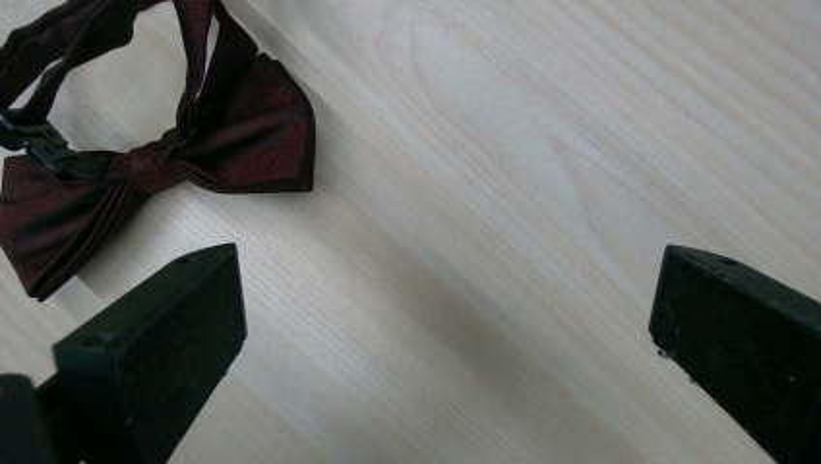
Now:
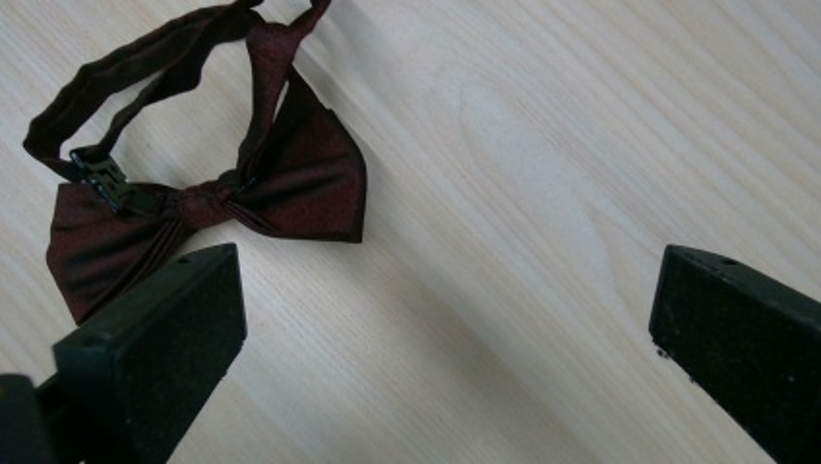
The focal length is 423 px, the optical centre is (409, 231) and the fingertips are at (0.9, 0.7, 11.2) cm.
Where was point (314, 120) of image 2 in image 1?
[259, 72]
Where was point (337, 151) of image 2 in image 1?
[284, 100]
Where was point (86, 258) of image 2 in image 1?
[35, 228]
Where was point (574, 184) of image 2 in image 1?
[536, 118]
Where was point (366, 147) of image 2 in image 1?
[316, 96]
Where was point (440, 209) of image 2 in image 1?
[397, 154]
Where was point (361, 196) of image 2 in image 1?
[309, 142]
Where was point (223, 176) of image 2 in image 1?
[166, 134]
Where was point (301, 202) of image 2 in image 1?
[249, 154]
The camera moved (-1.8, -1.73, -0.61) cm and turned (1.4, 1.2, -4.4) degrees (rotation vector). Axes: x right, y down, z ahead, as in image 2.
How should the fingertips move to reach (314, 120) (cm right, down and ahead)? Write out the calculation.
In image 1: (259, 72)
Lens distortion: small
Corrected for the turn = (259, 72) rotated by (-1.4, -1.2, 4.4) degrees = (263, 71)
Disparity in x = 263 − 314 = -51 px
Pixels from centre = 263 − 409 = -146 px
Depth = (focal length × move right − pixels from centre × move ahead) ÷ disparity = (423 × (-1.8) − (-146) × (-0.61)) ÷ (-51) = (-761.4 − 89.06) ÷ (-51) = -850.46 ÷ (-51) = 16.7 cm
Right of the camera = (x − centre x) × depth ÷ focal length = (314 − 409) × 16.7 ÷ 423 = -3.8 cm
Down from the camera = (y − centre y) × depth ÷ focal length = (120 − 231) × 16.7 ÷ 423 = -4.4 cm
From the fingertips = (right, down, depth) − fingertips = (-3.8, -4.4, 16.7) − (0.9, 0.7, 11.2) = (-4.7, -5.1, 5.5) cm
Between the fingers? no
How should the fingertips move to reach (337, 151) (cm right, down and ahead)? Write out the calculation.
In image 1: (284, 100)
Lens distortion: small
Corrected for the turn = (284, 100) rotated by (-1.4, -1.2, 4.4) degrees = (285, 101)
Disparity in x = 285 − 337 = -52 px
Pixels from centre = 285 − 409 = -124 px
Depth = (focal length × move right − pixels from centre × move ahead) ÷ disparity = (423 × (-1.8) − (-124) × (-0.61)) ÷ (-52) = (-761.4 − 75.64) ÷ (-52) = -837.04 ÷ (-52) = 16.1 cm
Right of the camera = (x − centre x) × depth ÷ focal length = (337 − 409) × 16.1 ÷ 423 = -2.7 cm
Down from the camera = (y − centre y) × depth ÷ focal length = (151 − 231) × 16.1 ÷ 423 = -3.0 cm
From the fingertips = (right, down, depth) − fingertips = (-2.7, -3.0, 16.1) − (0.9, 0.7, 11.2) = (-3.6, -3.7, 4.9) cm
Between the fingers? no
